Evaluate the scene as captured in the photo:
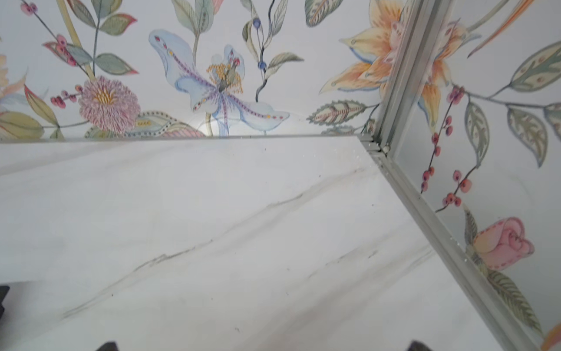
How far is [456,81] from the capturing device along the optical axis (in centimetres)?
40.9

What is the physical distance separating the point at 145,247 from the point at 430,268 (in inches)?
11.45

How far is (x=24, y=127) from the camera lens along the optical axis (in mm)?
443

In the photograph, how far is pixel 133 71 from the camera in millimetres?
438

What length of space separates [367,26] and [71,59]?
1.440 ft

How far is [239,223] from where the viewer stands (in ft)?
1.064

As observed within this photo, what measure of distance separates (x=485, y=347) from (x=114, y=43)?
1.770 ft

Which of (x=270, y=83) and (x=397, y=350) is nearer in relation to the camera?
(x=397, y=350)

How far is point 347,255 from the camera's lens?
30.5cm

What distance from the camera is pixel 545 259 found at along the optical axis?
302 millimetres

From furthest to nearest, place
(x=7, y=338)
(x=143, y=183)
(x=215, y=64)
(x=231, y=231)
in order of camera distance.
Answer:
(x=215, y=64), (x=143, y=183), (x=231, y=231), (x=7, y=338)

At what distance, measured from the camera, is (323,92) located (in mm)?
507

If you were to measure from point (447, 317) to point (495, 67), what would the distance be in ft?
0.873

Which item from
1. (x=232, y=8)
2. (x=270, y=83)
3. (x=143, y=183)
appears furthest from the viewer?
(x=270, y=83)

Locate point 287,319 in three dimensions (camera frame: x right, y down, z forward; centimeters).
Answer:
(0.5, 11.6, 24.4)

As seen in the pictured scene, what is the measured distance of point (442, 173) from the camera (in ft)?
1.422

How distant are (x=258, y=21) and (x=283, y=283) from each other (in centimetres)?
34.6

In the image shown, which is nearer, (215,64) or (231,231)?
(231,231)

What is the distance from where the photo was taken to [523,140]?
0.323 metres

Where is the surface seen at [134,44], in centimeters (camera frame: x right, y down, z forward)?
(-21.3, -17.8, 42.0)

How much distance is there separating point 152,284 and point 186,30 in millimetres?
336

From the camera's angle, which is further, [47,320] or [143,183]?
[143,183]

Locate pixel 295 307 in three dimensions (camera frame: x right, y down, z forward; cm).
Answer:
(1.2, 11.0, 25.3)
